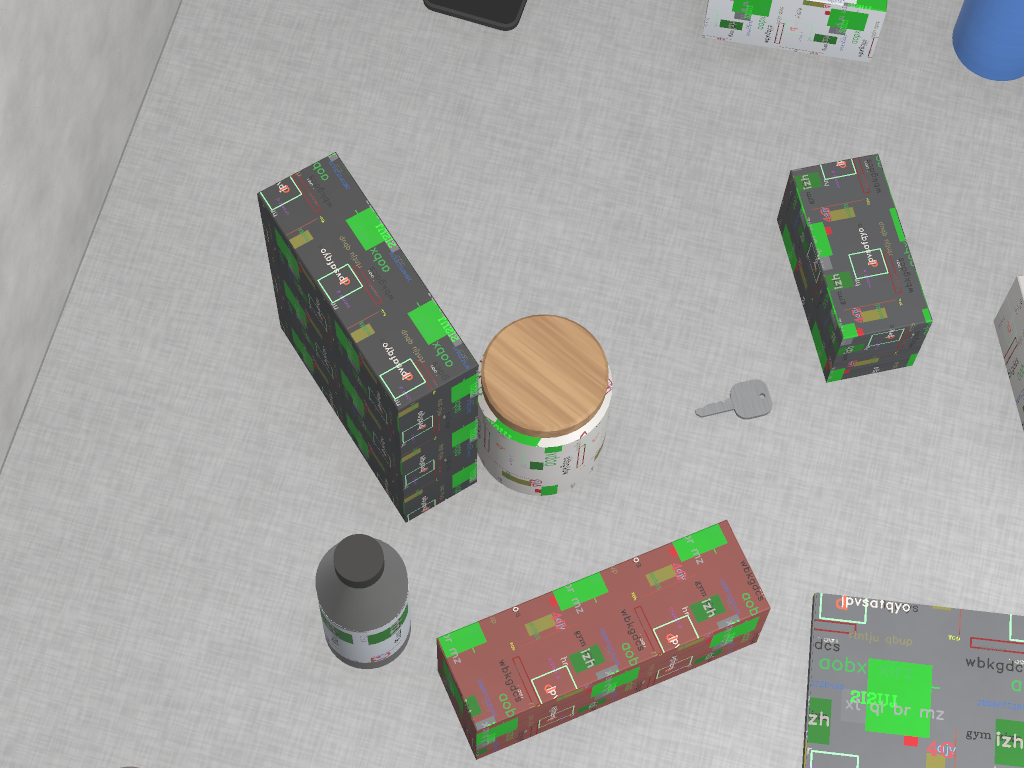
Input: How far back from the lens is the surface at <438, 450>?
Output: 1.41 m
Input: Estimate the camera's range to the bottle seen at <364, 601>.
Output: 1.35 m
Input: What's the z-distance of the key seen at <742, 401> from the camera?
Output: 1.53 m
Input: quick q: the box seen at <853, 268> under 3 m from the cam? (yes/no)
Output: Yes
Input: How far into the scene is the surface at <917, 457>, counting from the camera?
Output: 1.52 m
